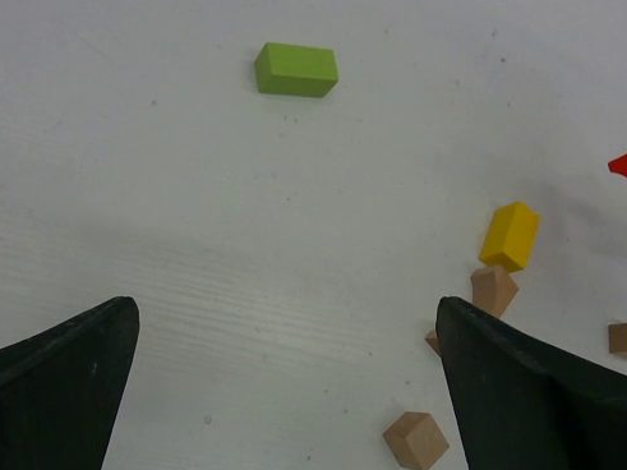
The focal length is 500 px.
A hand sweeping in sideways from the left side of the frame would come level with which one first, the green block @ 289,68 or the yellow block @ 515,224?
Answer: the green block
Tap the yellow block @ 515,224 on its right side, camera view. Does the yellow block @ 515,224 end up farther or closer, relative to the brown cube @ 416,441?
Answer: closer
Suppose this picture is shown in a mirrored, selfie-style preview. Does the brown cube @ 416,441 appear on the right or left side of the green block @ 289,68?
Answer: left
